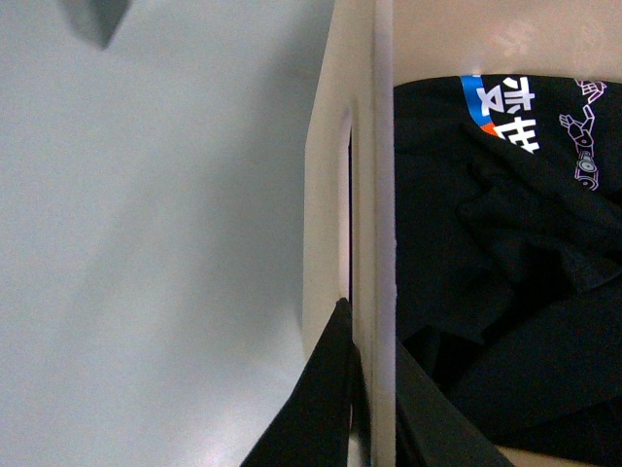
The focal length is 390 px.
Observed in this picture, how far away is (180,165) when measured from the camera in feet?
0.903

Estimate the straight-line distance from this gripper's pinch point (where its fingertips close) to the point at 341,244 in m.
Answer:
0.024

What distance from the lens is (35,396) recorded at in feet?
0.863

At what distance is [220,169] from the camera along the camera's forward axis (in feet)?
0.909

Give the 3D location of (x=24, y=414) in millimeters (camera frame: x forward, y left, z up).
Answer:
(262, 194, -120)

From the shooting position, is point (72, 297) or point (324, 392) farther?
point (72, 297)

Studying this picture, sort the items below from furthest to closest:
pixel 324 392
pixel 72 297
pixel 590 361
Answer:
pixel 72 297 > pixel 590 361 > pixel 324 392

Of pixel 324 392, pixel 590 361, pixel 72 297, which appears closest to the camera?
pixel 324 392

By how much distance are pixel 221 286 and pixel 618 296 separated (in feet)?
0.803

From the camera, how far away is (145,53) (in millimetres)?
274

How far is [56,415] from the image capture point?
264mm

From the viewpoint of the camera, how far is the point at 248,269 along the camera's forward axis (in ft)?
0.911

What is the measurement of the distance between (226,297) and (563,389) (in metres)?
0.213

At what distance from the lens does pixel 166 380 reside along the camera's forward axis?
0.891ft

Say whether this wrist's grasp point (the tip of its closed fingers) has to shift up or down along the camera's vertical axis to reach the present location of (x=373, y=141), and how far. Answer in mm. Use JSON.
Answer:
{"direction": "up", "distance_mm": 35}

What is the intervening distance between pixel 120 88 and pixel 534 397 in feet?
1.076

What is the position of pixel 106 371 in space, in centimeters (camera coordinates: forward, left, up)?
(26.8, 14.2, -9.2)

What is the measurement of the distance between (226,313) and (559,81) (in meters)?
0.266

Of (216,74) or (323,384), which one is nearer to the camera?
(323,384)

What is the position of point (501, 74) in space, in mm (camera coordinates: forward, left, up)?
(247, -123, 106)

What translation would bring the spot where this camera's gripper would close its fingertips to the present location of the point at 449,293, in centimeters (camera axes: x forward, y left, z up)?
(14.0, -7.7, -1.6)

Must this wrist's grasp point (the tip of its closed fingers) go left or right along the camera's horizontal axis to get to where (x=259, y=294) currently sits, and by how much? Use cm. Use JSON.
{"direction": "left", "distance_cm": 4.7}

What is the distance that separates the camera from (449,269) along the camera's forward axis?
24.5 centimetres

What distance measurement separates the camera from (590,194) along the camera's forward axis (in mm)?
245

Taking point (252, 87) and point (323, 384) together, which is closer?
point (323, 384)

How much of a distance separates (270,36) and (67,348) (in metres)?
0.264

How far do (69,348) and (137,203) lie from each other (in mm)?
111
